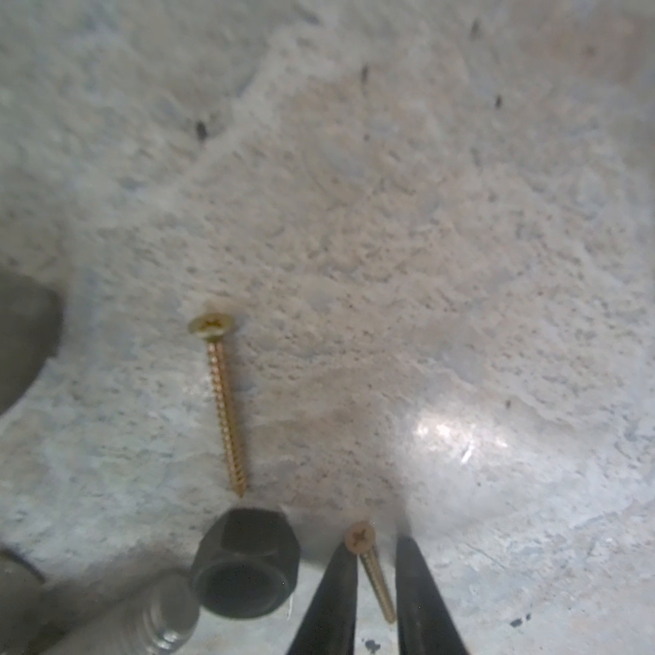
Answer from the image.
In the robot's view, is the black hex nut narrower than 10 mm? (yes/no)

No.

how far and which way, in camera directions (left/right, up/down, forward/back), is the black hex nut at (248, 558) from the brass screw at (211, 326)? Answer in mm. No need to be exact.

1 mm right, 45 mm down, 14 mm forward.

